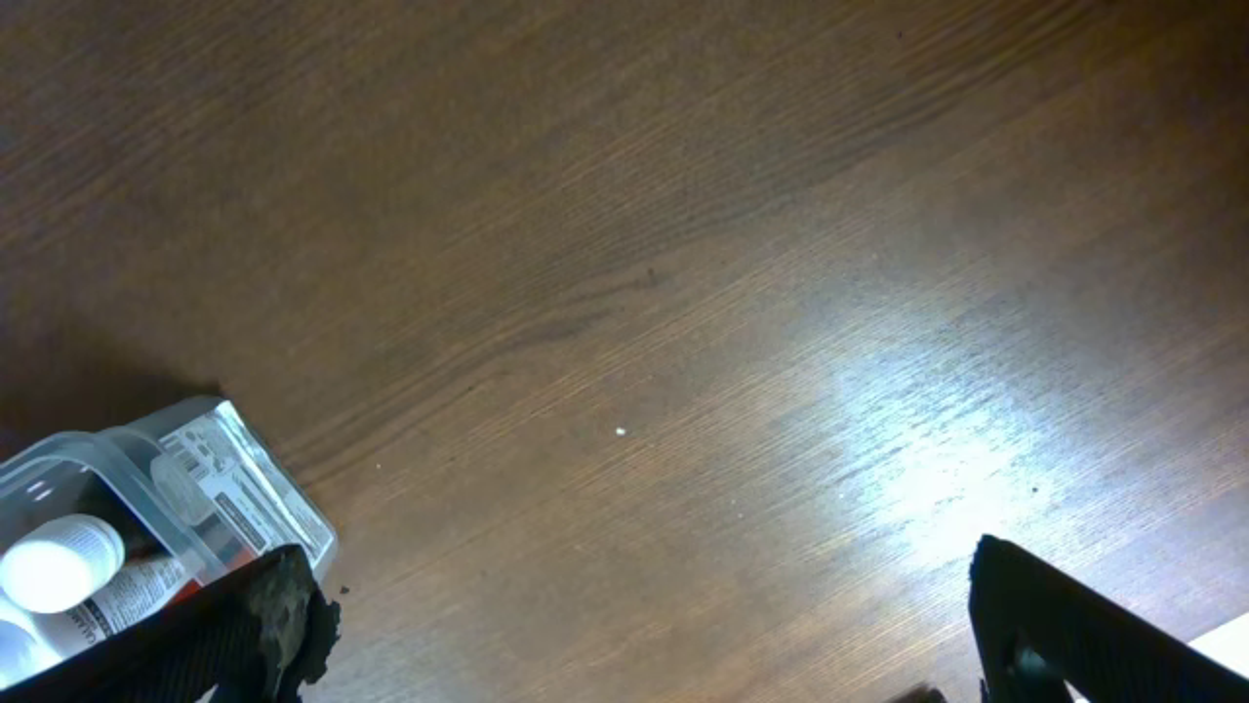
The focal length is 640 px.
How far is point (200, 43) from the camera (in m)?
0.29
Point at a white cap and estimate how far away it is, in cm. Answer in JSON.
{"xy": [63, 559], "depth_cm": 22.1}
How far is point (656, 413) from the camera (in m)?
0.34
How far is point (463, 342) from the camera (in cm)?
32.9
